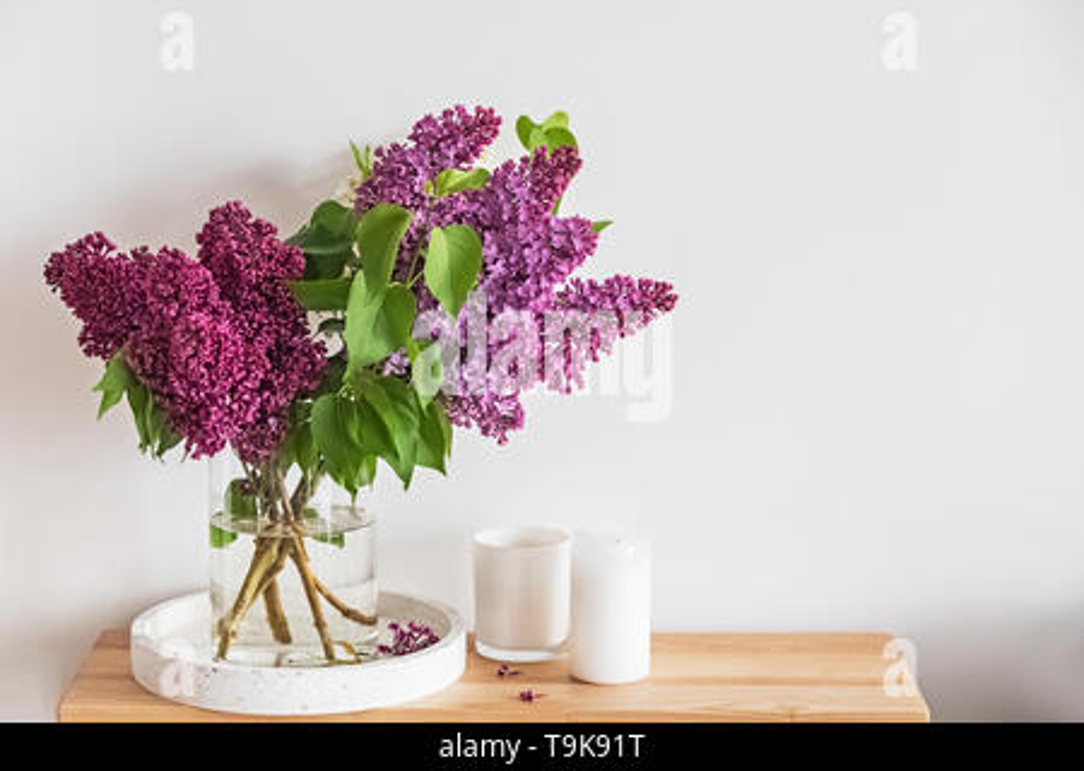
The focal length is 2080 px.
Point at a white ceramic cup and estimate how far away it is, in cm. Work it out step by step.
Pixel: (521, 593)
Opposite edges: (516, 658), (526, 528)
Apparent span = √((526 - 516)² + (658 - 528)²) = 130 px
Physical span ≈ 9.2 cm
Depth = focal length · physical span / apparent span = 2080 · 9.2 / 130 = 147.2 cm
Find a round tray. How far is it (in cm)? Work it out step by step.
Pixel: (290, 687)
Opposite edges: (133, 663), (463, 666)
Apparent span = √((463 - 133)² + (666 - 663)²) = 330 px
Physical span ≈ 21.9 cm
Depth = focal length · physical span / apparent span = 2080 · 21.9 / 330 = 138.0 cm
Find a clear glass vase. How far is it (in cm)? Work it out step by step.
Pixel: (287, 567)
Opposite edges: (227, 451), (323, 663)
Apparent span = √((323 - 227)² + (663 - 451)²) = 233 px
Physical span ≈ 15.6 cm
Depth = focal length · physical span / apparent span = 2080 · 15.6 / 233 = 139.3 cm
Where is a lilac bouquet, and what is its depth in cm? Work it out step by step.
Pixel: (355, 328)
Opposite edges: (99, 415), (605, 222)
Apparent span = √((605 - 99)² + (415 - 222)²) = 542 px
Physical span ≈ 34.1 cm
Depth = focal length · physical span / apparent span = 2080 · 34.1 / 542 = 130.9 cm
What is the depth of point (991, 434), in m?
1.545
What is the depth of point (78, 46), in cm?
148.4
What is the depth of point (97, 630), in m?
1.528
